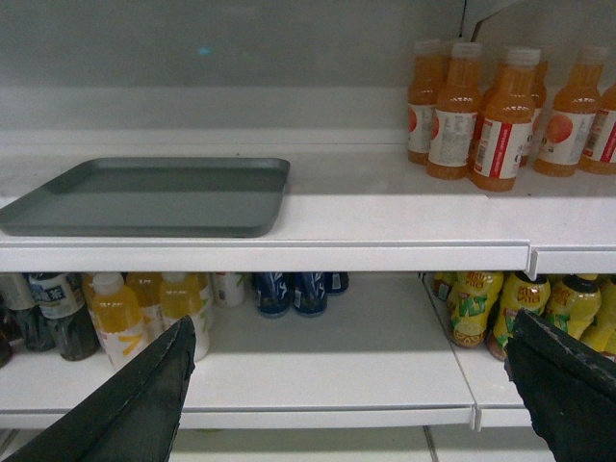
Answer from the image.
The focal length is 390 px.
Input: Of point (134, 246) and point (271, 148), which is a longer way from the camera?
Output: In terms of distance to the camera, between point (134, 246) and point (271, 148) the larger belongs to point (271, 148).
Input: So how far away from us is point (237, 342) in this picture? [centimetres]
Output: The photo places point (237, 342) at a depth of 71.3 cm.
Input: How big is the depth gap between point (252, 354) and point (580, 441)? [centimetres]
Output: Seen from the camera, point (252, 354) lies further off than point (580, 441) by about 61.1 cm.
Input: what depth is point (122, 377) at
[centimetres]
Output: The depth at point (122, 377) is 7.6 cm.
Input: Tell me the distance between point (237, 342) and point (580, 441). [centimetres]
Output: Measured in 3D, the distance from point (237, 342) to point (580, 441) is 68.4 cm.
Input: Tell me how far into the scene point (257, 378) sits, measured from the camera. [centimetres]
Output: From the lens, point (257, 378) is about 64.3 cm away.
